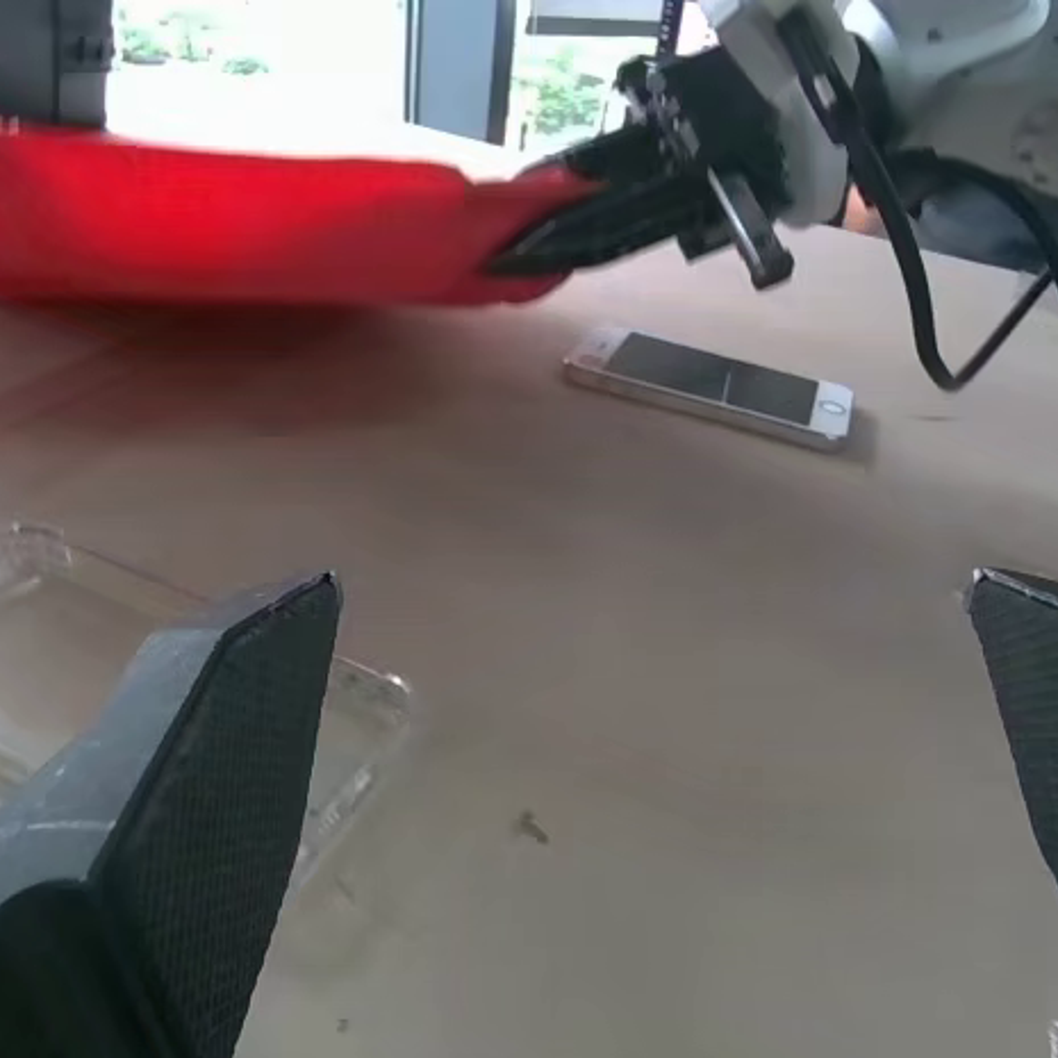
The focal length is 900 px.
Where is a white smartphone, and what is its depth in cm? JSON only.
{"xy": [804, 410], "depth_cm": 36.0}
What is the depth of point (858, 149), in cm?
25.6
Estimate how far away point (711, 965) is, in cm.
15.9
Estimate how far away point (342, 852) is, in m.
0.17
